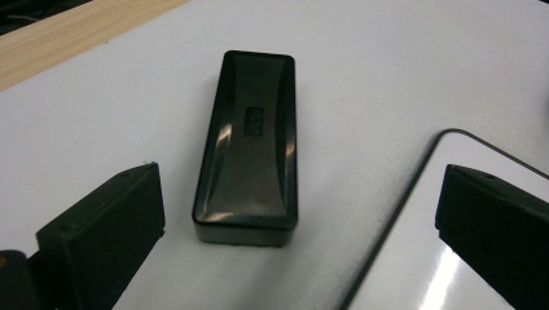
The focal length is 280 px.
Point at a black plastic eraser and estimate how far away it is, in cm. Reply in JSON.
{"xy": [245, 209], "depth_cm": 13.1}
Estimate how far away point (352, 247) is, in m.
0.154
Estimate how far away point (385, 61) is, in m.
0.247
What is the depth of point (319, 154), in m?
0.186
